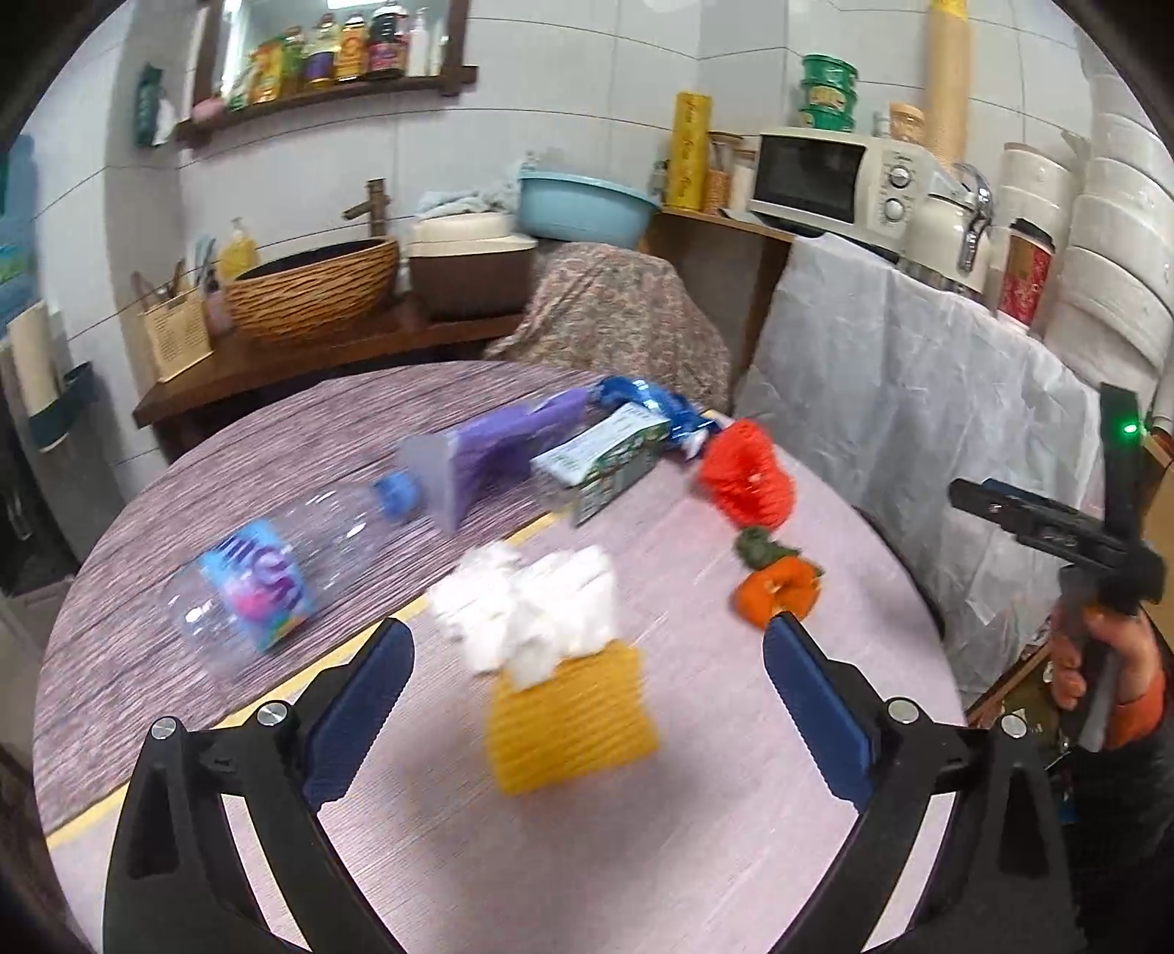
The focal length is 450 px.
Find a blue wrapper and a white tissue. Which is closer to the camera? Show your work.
Blue wrapper: pixel (690, 428), depth ≈ 38.2 cm
White tissue: pixel (532, 617), depth ≈ 22.4 cm
Depths: 22.4 < 38.2
Closer to the camera: white tissue
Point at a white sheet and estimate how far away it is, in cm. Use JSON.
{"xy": [882, 379], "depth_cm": 62.6}
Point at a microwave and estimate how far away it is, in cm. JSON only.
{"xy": [853, 187], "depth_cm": 63.2}
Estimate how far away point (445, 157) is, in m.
0.872
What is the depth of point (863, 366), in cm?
65.4
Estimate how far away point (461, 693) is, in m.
0.227
